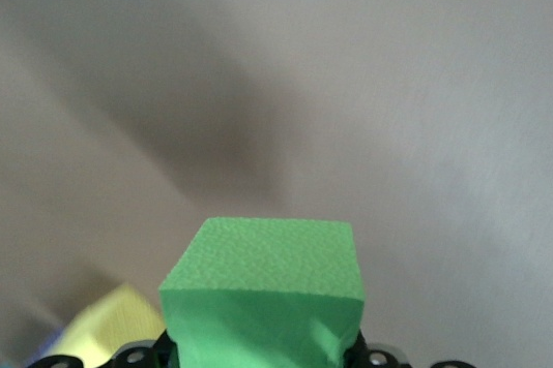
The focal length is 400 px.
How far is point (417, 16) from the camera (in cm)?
22.7
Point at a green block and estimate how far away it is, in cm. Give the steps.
Pixel: (263, 293)
Edges: (166, 322), (359, 322)
Span in the image = 359 - 166 = 193 px
True span: about 6.0 cm
Distance = focal length * true span / span in the image = 400 * 6.0 / 193 = 12.4 cm
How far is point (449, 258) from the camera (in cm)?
28.2
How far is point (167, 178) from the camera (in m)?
0.28
